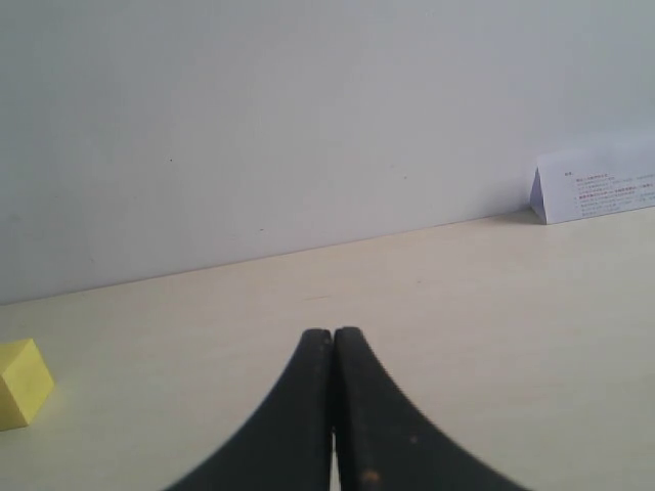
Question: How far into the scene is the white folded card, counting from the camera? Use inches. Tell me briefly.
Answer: Approximately 25.4 in.

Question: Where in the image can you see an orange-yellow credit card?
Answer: I don't see an orange-yellow credit card.

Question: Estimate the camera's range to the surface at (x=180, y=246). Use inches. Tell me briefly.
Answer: Around 27.1 in.

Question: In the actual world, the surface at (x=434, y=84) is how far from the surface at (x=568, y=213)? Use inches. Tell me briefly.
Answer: 9.2 in or so.

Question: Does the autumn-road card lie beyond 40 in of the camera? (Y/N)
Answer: I'd need a view that shows the autumn-road card, and this one doesn't.

